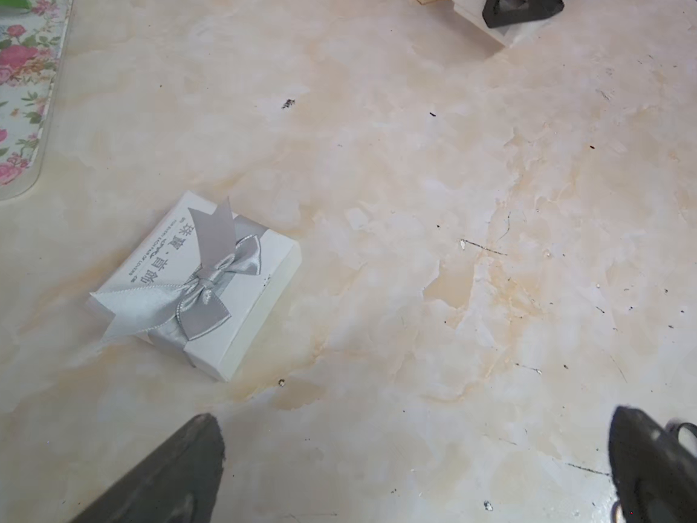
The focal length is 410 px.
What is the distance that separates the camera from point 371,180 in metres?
0.305

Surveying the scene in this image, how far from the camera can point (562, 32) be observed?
0.400 m

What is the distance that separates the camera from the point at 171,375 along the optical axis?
246 mm

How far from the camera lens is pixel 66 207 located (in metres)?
0.288

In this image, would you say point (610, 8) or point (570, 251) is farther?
point (610, 8)

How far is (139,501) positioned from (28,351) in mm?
214

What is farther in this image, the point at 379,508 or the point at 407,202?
the point at 407,202

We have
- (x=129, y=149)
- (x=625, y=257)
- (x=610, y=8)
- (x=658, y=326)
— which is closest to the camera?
(x=658, y=326)

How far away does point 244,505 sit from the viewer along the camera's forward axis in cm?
22.1

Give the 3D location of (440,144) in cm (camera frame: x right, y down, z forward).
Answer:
(7.9, -9.2, 32.3)

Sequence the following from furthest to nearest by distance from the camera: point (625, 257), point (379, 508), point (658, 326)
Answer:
1. point (625, 257)
2. point (658, 326)
3. point (379, 508)

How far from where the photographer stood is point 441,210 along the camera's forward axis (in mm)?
295

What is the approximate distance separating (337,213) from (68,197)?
0.172 m

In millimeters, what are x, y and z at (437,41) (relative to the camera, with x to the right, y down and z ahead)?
(91, -209, 381)

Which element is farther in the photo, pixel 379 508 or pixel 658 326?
pixel 658 326

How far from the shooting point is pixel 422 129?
32.9cm

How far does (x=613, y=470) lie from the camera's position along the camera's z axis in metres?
0.095

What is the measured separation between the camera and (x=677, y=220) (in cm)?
29.6

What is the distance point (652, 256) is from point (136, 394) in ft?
1.146

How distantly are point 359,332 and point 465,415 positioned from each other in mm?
76

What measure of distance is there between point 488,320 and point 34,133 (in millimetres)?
331

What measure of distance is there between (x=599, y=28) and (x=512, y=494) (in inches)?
18.15

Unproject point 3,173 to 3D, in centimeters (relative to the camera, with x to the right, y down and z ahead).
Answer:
(-21.7, -5.6, 29.5)
